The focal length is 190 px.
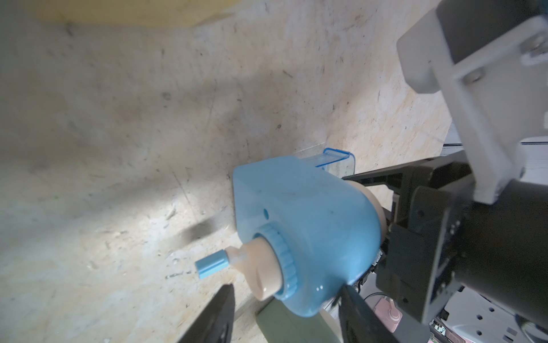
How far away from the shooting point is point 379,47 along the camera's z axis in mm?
173

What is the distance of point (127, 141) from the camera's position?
8.4 cm

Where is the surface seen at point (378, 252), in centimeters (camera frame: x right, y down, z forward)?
(5.3, 3.8, 10.2)

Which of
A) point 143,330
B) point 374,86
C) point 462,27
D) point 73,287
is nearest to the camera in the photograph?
point 462,27

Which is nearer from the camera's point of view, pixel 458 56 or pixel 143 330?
pixel 458 56

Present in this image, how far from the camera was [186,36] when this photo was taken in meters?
0.084

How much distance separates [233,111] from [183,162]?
38mm

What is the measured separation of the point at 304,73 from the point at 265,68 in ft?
0.107

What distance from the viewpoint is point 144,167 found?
92 mm

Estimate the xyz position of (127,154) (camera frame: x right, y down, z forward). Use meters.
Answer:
(-0.068, -0.009, 0.086)

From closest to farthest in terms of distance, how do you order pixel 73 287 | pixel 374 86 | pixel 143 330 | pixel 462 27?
pixel 462 27 < pixel 73 287 < pixel 143 330 < pixel 374 86

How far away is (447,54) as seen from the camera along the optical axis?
2.89 inches

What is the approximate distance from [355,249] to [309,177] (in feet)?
0.139

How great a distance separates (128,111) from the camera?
0.081 m

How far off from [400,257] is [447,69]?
7.8 centimetres

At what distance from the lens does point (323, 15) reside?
12.4cm

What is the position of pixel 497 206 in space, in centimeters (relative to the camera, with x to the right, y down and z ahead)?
(8.7, 1.1, 7.5)

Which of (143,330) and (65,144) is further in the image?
(143,330)

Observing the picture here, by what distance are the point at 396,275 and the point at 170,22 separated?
0.148 meters

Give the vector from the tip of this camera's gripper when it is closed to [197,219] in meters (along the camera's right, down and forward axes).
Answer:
(-0.050, -0.025, 0.026)

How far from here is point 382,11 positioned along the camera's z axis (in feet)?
0.515

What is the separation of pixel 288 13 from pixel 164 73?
0.076 meters

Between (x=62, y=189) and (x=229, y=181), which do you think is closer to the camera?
(x=62, y=189)

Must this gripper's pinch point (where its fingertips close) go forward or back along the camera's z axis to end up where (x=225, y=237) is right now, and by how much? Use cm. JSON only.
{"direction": "forward", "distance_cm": 4.5}

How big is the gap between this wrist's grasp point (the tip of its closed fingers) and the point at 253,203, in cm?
4.0

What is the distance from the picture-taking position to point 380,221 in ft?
0.348

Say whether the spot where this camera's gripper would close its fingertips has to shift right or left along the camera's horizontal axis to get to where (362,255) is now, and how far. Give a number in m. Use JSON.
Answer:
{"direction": "right", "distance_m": 0.040}
